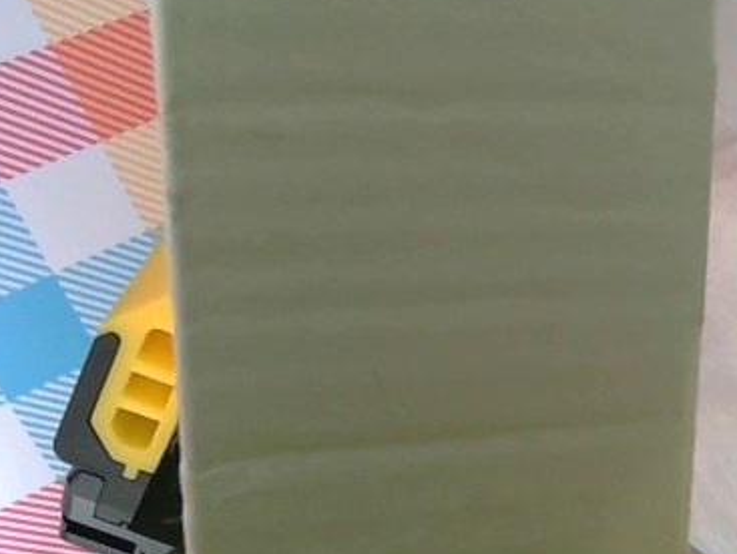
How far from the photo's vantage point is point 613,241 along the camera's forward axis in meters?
0.060

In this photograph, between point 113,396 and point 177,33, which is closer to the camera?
point 177,33

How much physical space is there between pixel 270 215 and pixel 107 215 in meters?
0.703

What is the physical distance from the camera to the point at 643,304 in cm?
6.1

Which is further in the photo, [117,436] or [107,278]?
[107,278]

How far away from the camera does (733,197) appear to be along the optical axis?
229 millimetres

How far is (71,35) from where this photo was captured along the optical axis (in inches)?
27.17

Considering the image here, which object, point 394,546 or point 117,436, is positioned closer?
point 394,546

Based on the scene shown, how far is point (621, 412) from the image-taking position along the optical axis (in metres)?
0.062

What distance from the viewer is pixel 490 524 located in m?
0.061

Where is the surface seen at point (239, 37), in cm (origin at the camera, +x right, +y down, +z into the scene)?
(-0.9, -1.6, 5.6)

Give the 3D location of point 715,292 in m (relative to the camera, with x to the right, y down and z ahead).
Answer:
(0.118, 0.005, 0.259)

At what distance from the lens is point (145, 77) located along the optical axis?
71.3cm

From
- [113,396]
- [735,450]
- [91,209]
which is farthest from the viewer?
[91,209]

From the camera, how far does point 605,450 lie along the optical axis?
2.44 inches

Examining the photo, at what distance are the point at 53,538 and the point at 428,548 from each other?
0.780 metres

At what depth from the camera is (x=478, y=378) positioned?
0.196ft

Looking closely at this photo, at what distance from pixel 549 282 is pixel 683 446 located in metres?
0.019

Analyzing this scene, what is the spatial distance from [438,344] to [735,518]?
12.26 inches

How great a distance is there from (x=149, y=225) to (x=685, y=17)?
709 mm

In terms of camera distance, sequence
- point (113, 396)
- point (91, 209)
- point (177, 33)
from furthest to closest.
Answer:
point (91, 209) > point (113, 396) > point (177, 33)

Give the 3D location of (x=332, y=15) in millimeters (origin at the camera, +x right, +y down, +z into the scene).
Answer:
(-2, -18, 56)
